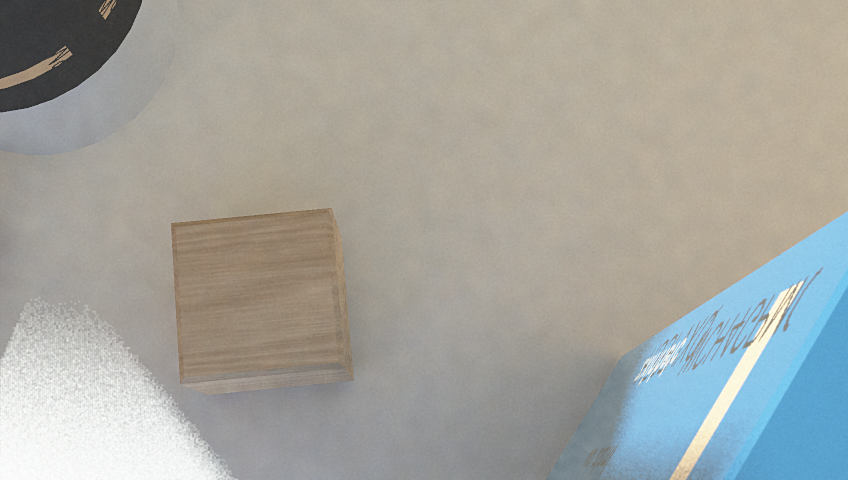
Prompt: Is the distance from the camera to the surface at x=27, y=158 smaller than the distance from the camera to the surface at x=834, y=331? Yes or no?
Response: No.

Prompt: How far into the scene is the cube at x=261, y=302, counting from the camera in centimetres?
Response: About 29.2 cm.

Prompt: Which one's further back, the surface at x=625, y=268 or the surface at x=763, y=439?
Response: The surface at x=625, y=268.

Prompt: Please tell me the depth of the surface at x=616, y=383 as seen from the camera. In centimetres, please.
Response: About 29.7 cm.

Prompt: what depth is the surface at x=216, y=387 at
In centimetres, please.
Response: About 30.7 cm.

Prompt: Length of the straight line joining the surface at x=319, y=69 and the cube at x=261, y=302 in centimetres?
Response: About 8.3 cm.

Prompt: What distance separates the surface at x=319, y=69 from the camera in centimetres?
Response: About 34.5 cm.

